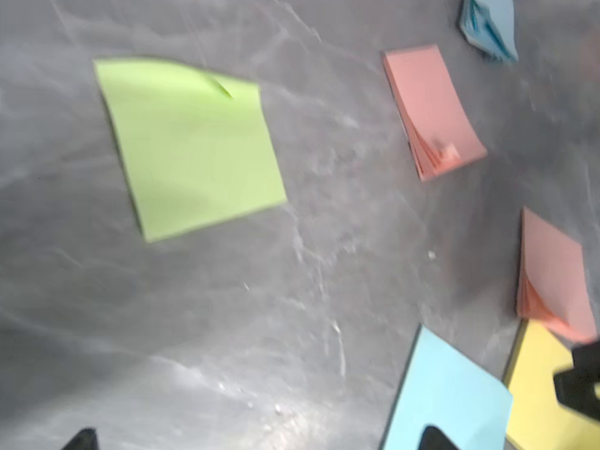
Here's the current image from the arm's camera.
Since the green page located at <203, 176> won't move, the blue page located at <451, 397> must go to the left in the image to meet it.
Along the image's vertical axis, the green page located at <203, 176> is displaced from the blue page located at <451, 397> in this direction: up.
